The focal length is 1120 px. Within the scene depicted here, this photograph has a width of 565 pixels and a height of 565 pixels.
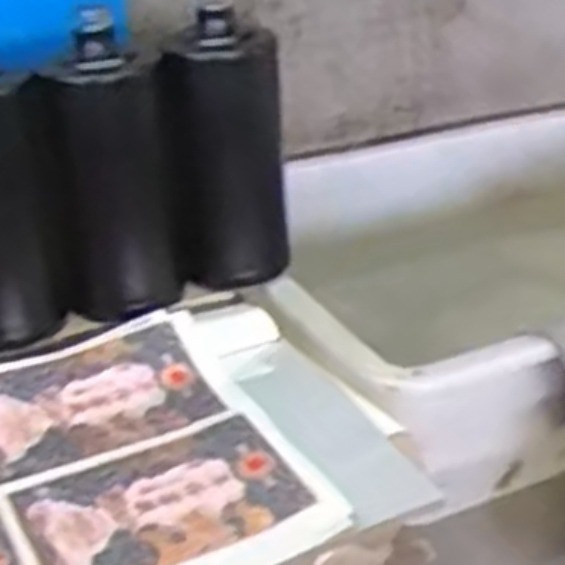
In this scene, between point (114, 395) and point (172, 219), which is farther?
point (172, 219)

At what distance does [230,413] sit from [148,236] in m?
0.16

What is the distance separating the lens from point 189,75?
695 millimetres

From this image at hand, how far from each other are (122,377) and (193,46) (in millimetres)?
208

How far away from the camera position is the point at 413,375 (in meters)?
0.66

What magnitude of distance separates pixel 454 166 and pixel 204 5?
372 mm

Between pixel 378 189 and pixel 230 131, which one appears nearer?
pixel 230 131

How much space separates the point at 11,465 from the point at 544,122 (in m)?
0.60

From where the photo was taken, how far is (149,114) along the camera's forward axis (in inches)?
27.99

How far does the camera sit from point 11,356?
27.82 inches

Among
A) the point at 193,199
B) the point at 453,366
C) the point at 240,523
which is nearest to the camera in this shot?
the point at 240,523

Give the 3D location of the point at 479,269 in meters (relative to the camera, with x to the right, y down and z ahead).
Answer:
(0.178, -0.012, 1.003)

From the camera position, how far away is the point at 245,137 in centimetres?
71.9

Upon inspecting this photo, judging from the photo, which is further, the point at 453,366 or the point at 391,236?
the point at 391,236

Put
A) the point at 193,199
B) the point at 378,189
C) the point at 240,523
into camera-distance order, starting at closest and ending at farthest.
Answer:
the point at 240,523 → the point at 193,199 → the point at 378,189

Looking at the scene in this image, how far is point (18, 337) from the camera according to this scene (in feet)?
2.37

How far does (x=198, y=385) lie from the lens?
677mm

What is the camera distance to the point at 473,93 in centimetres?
104.3

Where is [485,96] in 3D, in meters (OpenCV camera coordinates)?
(0.193, -0.177, 1.050)

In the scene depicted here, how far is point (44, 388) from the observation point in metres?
0.68

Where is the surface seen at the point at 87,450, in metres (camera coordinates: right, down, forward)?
(-0.109, 0.094, 0.634)

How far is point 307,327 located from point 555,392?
0.17 meters

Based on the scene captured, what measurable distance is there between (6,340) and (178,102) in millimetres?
186
